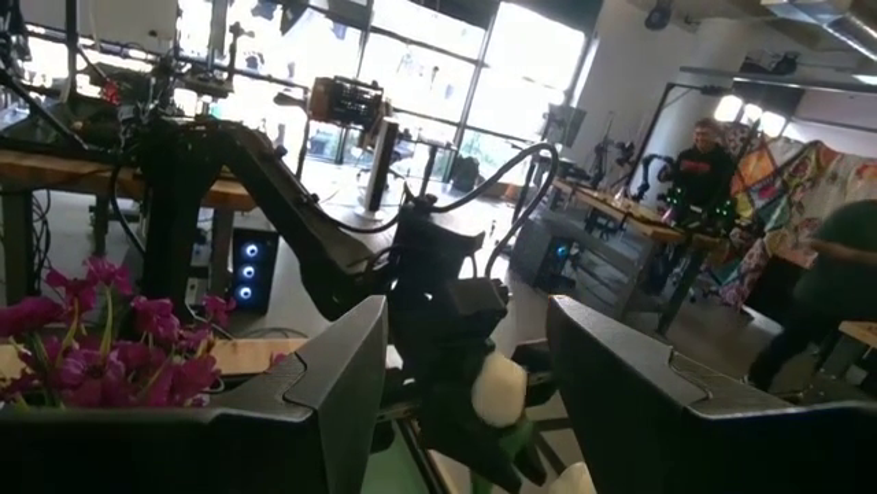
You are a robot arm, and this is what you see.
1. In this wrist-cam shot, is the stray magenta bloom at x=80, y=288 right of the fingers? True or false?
False.
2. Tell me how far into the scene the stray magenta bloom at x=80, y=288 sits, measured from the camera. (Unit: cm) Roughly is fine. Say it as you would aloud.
Thirty-one centimetres.
